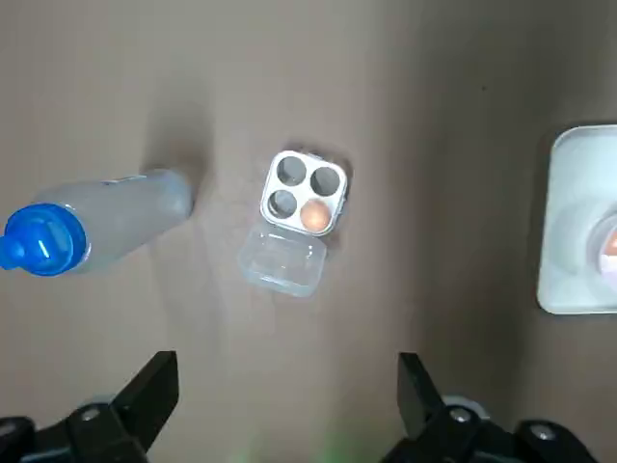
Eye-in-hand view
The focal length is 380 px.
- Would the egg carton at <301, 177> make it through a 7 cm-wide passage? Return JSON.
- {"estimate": false}
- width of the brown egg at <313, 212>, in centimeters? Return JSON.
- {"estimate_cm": 4.1}
